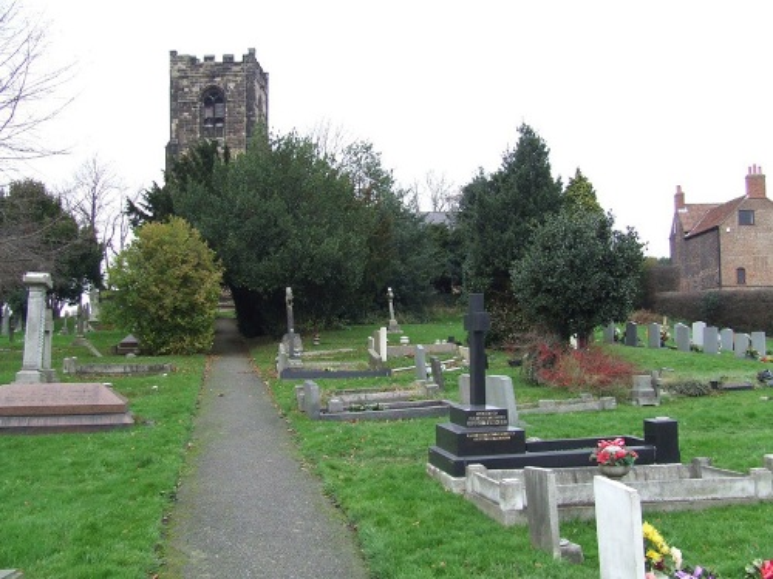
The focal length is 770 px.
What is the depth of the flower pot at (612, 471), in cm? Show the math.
Opposite edges: (598, 469), (630, 469)
Physical size ~ 34.5 cm
Size in pixels = 630 - 598 = 32 px
Depth = focal length * physical size / size in pixels = 770 * 34.5 / 32 = 830.2 cm
